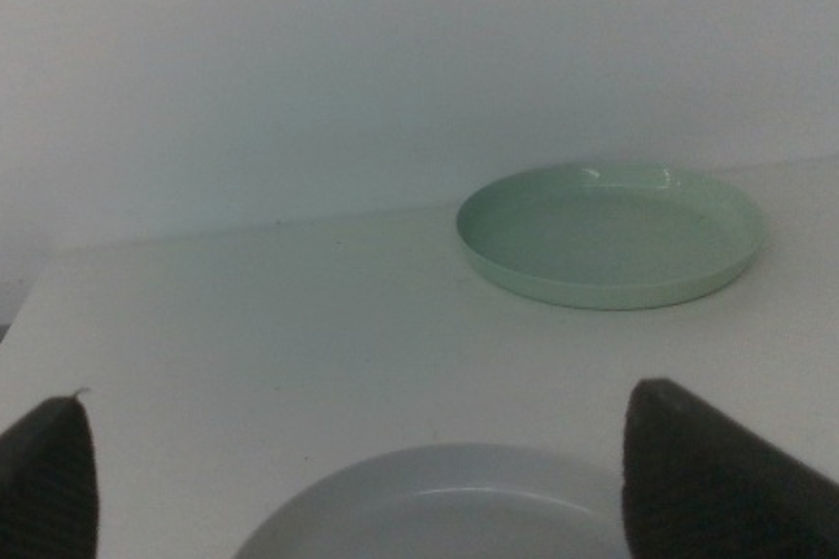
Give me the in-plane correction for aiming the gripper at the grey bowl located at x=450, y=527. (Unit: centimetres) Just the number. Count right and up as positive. (4.6, -17.8)
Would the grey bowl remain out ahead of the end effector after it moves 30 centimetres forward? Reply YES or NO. NO.
